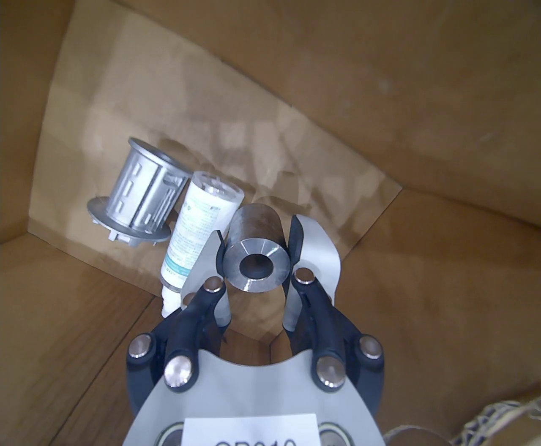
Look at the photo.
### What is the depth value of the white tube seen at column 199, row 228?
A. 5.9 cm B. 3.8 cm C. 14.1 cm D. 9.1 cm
C

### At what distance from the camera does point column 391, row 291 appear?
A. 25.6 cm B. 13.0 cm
B

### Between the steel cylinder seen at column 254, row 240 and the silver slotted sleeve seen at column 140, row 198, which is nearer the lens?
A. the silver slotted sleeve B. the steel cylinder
B

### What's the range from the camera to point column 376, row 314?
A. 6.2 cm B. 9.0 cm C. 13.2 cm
C

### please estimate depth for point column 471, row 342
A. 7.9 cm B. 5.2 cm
A

